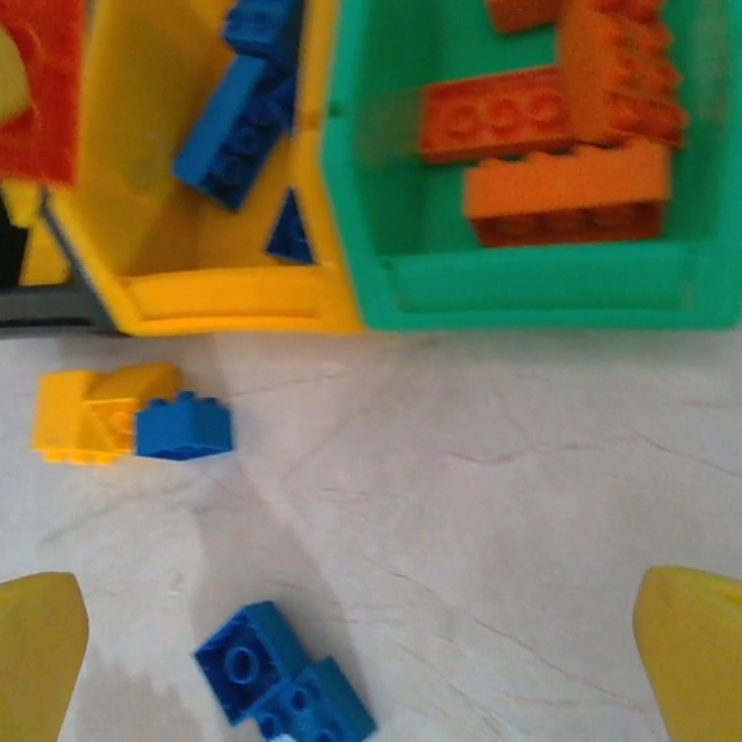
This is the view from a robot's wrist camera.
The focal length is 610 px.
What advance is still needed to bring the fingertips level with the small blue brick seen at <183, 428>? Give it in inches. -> 5.8 in.
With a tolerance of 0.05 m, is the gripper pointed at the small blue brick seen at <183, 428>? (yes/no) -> No.
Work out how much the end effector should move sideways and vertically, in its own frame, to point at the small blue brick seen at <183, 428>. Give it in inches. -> Left: 2.8 in, down: 2.4 in.
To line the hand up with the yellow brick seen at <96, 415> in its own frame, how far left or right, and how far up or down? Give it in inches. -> Left: 4.7 in, down: 2.8 in.
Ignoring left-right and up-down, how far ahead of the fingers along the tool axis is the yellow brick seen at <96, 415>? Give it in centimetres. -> 17.7 cm.
